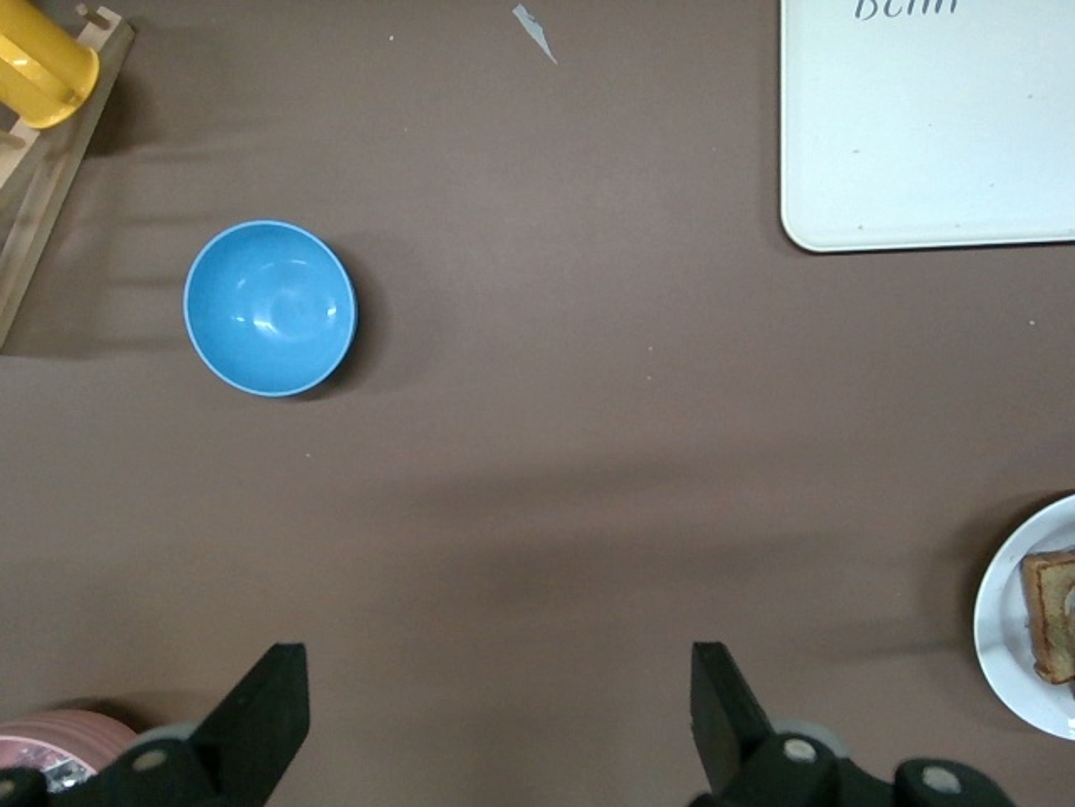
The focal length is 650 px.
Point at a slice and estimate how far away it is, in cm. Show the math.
Location: (1047, 570)
Edge pixels: (1047, 552), (1047, 680)
Size in the image = 680 - 552 = 128 px
Real size: about 11.2 cm
Depth = focal length * real size / size in the image = 650 * 11.2 / 128 = 56.9 cm
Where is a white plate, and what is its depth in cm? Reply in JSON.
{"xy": [1043, 705], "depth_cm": 55.4}
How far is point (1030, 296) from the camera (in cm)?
53.0
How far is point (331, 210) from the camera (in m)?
0.539
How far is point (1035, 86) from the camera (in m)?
0.508
